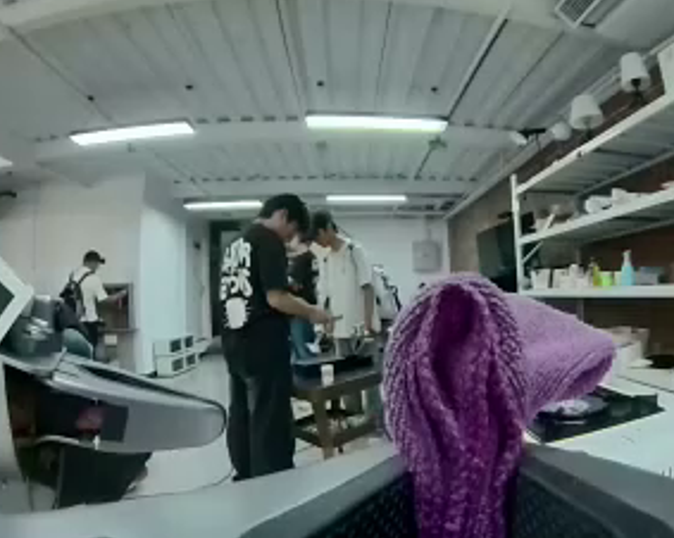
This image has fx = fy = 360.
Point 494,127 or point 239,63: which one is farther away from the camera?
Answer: Probably point 494,127.
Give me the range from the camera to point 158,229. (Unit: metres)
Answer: The depth is 5.5 metres.
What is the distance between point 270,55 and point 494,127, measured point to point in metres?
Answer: Approximately 2.5 metres.
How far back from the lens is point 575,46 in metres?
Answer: Looks like 2.1 metres.
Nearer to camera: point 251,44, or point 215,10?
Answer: Point 215,10 is closer.
